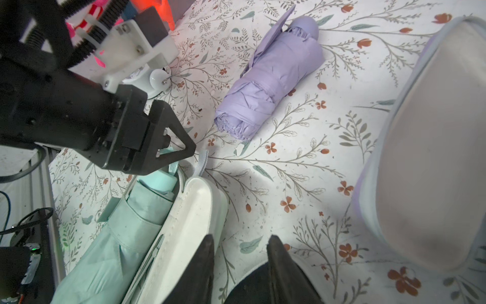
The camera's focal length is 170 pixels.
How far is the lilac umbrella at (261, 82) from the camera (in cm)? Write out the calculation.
Actual size ≈ 17.2 cm
Opposite edges: (219, 130), (316, 23)
Apparent size = sqrt((316 - 219)^2 + (130 - 23)^2) = 144 px
Distance = focal length * actual size / apparent size = 170 * 17.2 / 144 = 20.3 cm
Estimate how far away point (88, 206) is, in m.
0.28
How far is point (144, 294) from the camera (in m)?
0.17
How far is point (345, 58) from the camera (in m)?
0.21
